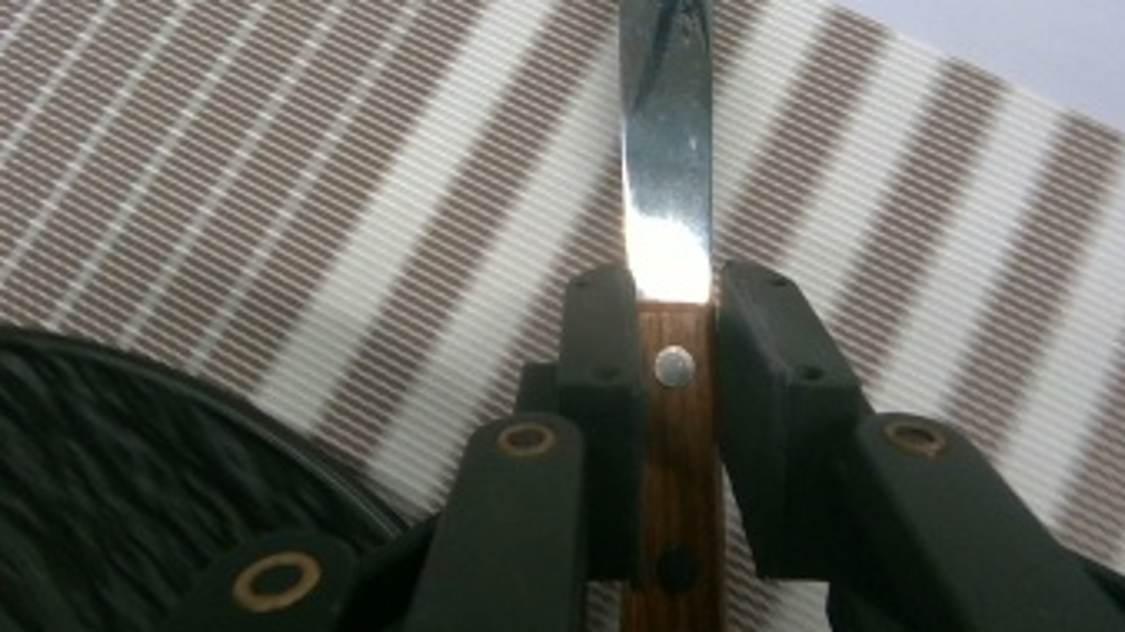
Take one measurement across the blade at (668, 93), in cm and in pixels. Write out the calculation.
Physical size ≈ 1.2 cm
Edge pixels: (624, 93), (710, 93)
Size in pixels = 710 − 624 = 86 px
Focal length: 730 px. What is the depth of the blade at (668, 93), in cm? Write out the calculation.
Distance = focal length × physical size / size in pixels = 730 × 1.2 / 86 = 10.2 cm
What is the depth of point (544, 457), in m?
0.07
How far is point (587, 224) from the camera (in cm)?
12.3
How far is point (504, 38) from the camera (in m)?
0.13
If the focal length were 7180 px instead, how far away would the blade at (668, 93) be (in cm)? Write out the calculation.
Distance = focal length × physical size / size in pixels = 7180 × 1.2 / 86 = 100.2 cm
